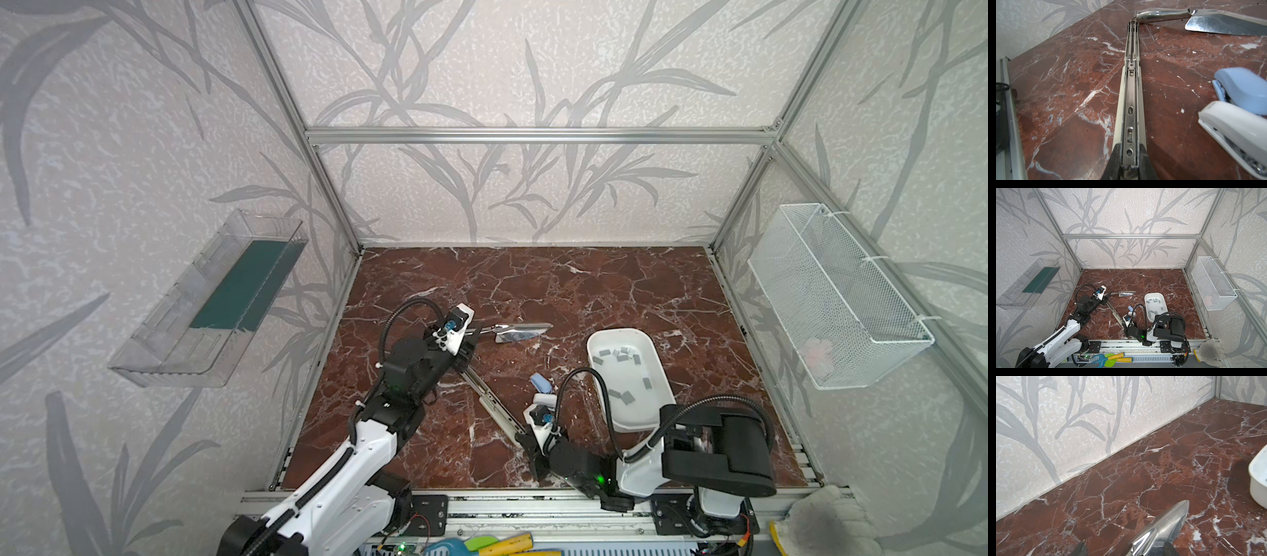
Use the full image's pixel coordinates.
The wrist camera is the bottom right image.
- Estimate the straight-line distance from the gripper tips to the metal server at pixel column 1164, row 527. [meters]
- About 0.251 meters from the metal server at pixel column 1164, row 527.
